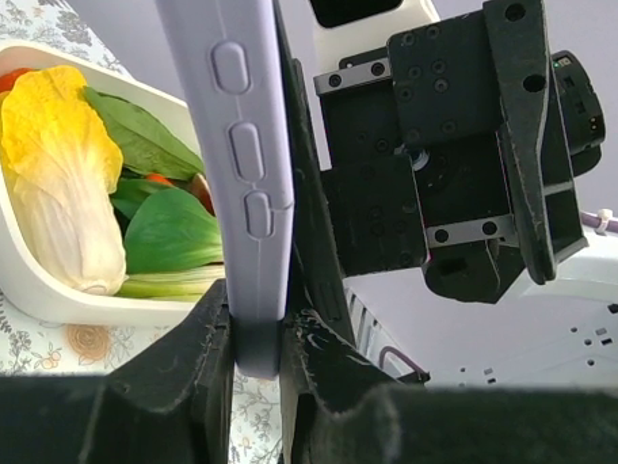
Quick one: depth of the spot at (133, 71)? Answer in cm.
78.9 cm.
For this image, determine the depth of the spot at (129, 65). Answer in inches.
30.9 in.
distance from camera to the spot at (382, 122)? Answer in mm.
248 mm.
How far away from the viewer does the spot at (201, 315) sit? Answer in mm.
112 mm.
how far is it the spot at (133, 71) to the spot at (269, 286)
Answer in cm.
77.6 cm.
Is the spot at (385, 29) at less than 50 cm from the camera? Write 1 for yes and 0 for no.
1
